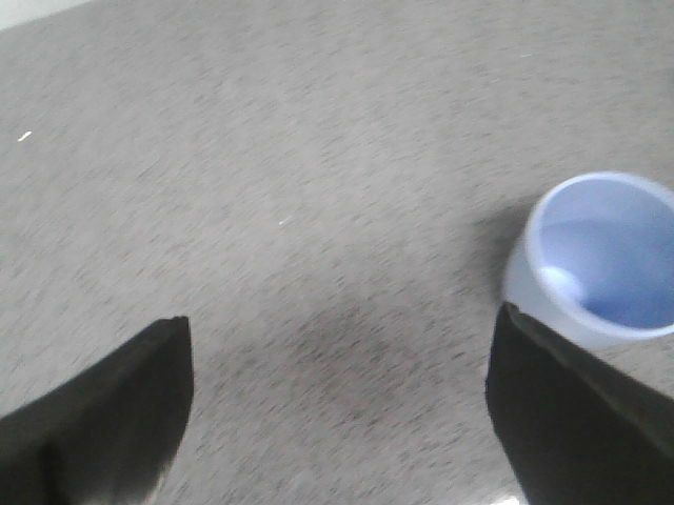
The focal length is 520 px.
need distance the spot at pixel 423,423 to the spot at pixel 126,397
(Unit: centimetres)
~25.6 centimetres
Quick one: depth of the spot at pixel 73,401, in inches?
~2.9 inches
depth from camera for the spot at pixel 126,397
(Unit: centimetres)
~8.3 centimetres
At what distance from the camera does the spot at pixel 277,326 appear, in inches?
~13.1 inches
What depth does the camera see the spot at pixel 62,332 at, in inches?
~13.3 inches
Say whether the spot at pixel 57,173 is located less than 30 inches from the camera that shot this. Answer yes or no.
yes
